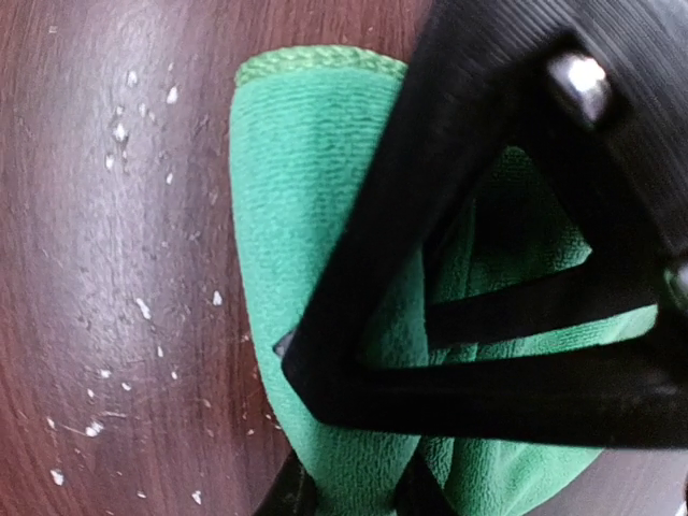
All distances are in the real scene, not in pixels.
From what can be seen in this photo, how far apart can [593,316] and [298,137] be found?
71mm

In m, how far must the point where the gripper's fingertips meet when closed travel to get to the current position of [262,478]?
0.037

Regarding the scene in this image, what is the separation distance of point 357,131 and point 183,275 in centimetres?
5.9

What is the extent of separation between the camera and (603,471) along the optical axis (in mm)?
164

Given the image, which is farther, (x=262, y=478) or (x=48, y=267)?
(x=262, y=478)

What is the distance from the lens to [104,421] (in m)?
0.086

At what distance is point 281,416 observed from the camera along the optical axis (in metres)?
0.070

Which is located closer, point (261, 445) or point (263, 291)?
point (263, 291)

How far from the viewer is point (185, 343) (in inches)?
3.58

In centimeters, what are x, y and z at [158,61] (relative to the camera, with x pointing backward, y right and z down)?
(-7.9, -5.1, -5.2)

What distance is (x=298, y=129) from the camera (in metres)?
0.060

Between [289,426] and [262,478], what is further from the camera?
[262,478]

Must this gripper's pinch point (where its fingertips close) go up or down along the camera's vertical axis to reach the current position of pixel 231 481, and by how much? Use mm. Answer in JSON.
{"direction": "down", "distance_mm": 19}

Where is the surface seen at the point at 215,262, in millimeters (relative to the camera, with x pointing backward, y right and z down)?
(-91, -35, 2)

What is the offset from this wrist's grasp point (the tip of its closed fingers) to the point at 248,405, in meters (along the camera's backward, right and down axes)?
(-0.006, -0.031, -0.011)

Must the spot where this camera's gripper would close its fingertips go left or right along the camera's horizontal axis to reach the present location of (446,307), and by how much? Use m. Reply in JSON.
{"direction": "right", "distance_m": 0.022}

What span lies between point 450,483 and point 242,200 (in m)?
0.095

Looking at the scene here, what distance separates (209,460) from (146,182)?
85 mm

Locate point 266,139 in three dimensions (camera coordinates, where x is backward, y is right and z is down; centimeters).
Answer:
(-6.1, -1.5, -2.1)

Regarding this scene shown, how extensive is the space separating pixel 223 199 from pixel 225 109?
0.078 ft

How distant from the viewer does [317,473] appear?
0.067 meters

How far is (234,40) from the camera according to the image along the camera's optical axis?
0.084m

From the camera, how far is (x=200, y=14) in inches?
3.14

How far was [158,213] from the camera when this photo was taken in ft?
0.279
